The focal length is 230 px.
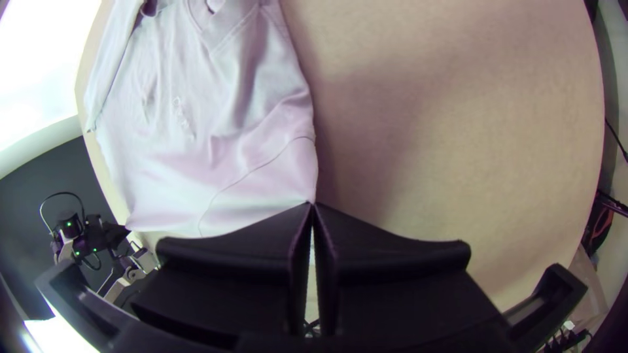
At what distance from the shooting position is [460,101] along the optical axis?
0.123 m

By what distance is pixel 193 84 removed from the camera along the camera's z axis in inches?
7.68

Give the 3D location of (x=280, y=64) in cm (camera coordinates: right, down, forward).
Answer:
(-2.3, -6.1, 15.3)

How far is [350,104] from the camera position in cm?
15.3

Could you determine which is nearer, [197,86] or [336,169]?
[336,169]

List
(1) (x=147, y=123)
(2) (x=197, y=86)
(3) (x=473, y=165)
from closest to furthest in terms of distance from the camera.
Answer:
(3) (x=473, y=165) → (2) (x=197, y=86) → (1) (x=147, y=123)

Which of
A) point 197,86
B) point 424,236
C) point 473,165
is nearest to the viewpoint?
point 473,165

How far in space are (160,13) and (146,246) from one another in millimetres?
643

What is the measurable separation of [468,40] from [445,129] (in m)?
0.064

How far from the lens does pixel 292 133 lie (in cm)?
15.7

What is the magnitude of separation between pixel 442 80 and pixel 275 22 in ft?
0.411

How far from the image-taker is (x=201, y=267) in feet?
0.121

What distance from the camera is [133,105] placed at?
10.10 inches

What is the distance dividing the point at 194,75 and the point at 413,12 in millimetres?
198

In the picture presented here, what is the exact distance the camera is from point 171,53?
19.4 centimetres

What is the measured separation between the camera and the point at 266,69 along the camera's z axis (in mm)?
154

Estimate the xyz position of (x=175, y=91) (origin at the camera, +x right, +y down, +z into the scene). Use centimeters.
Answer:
(-15.0, -6.3, 20.8)

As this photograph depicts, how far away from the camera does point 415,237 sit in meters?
0.168

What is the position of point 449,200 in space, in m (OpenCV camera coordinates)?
(0.105, 0.040, 0.147)

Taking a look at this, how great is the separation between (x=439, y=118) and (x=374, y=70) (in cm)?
5.5

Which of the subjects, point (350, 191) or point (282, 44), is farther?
point (350, 191)

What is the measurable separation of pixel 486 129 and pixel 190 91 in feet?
0.859

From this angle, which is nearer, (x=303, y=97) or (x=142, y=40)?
(x=303, y=97)
